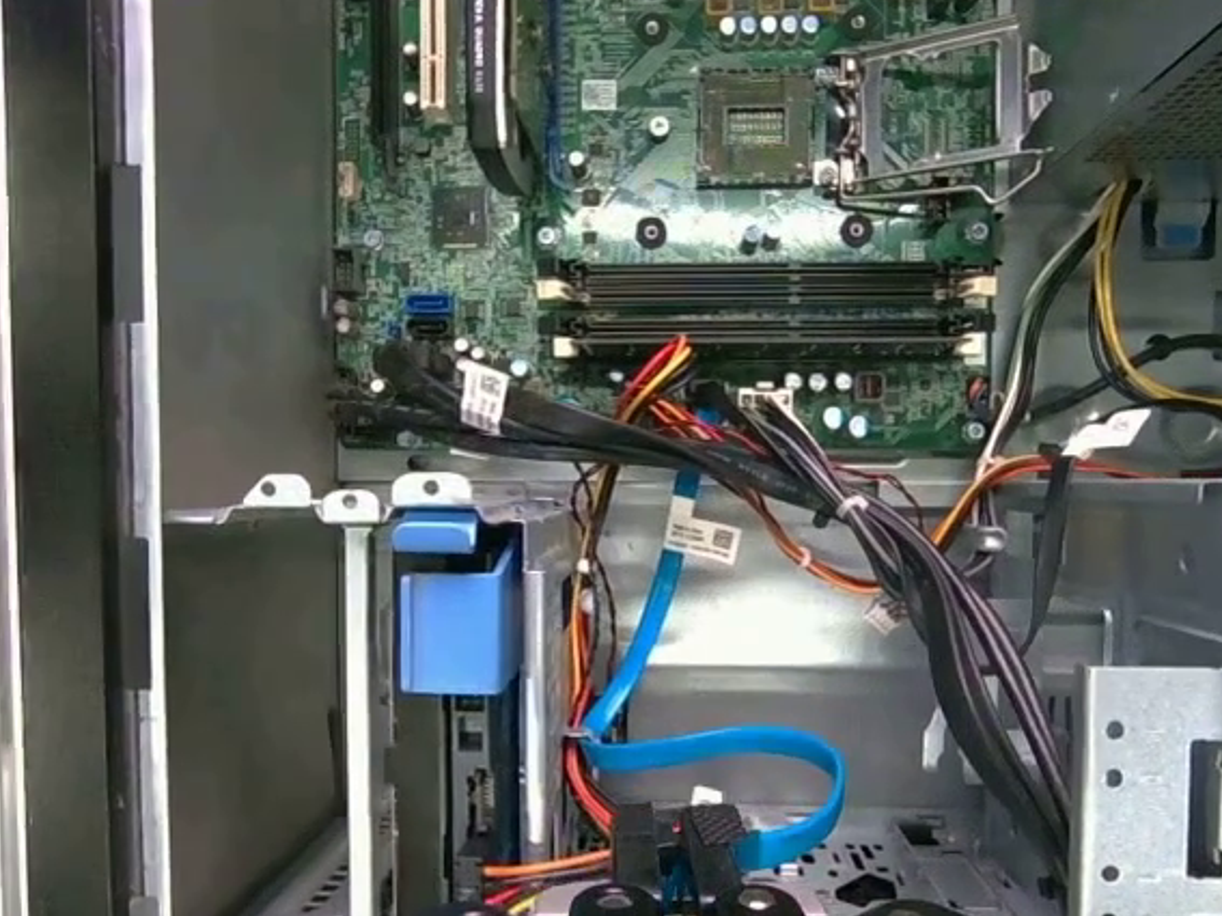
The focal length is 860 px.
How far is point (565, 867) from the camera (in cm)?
19.0
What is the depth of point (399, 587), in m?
0.183
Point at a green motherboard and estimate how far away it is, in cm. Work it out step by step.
Pixel: (679, 117)
Opposite edges: (337, 221), (994, 221)
Span in the image = 994 - 337 = 657 px
Real span ≈ 24.3 cm
Distance from the camera = focal length · real span / span in the image = 860 · 24.3 / 657 = 31.8 cm
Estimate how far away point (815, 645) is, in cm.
33.5
